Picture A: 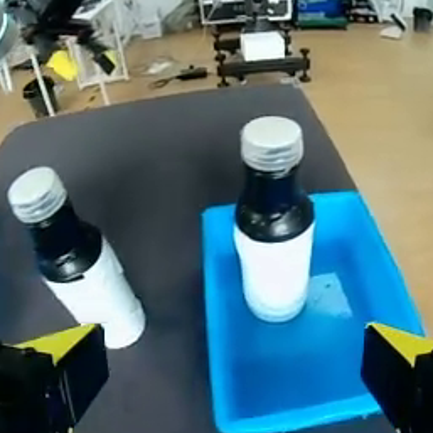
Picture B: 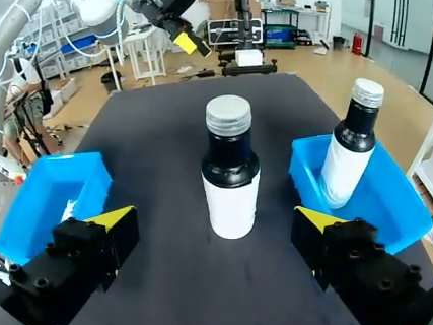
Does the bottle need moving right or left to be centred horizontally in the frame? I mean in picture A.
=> right
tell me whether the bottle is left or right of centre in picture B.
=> right
